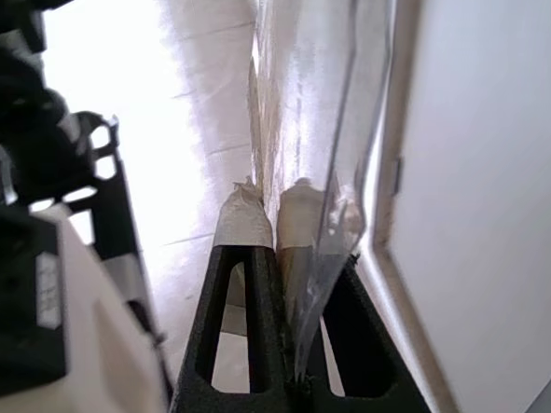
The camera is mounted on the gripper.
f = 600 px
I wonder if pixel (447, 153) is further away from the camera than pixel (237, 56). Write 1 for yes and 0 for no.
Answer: 0
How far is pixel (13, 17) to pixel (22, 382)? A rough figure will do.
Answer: Roughly 12 inches
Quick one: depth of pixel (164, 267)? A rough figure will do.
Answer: Roughly 65 inches
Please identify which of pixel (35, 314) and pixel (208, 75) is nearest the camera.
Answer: Pixel (35, 314)
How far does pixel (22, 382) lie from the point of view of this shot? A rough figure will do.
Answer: Roughly 10 inches
